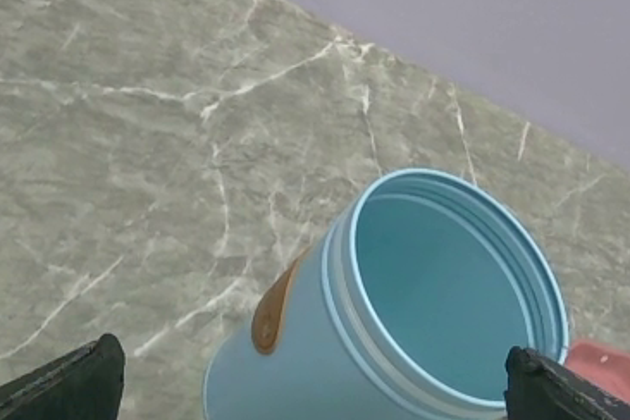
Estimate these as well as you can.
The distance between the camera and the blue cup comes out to 9.4 inches.
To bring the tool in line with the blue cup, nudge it right.
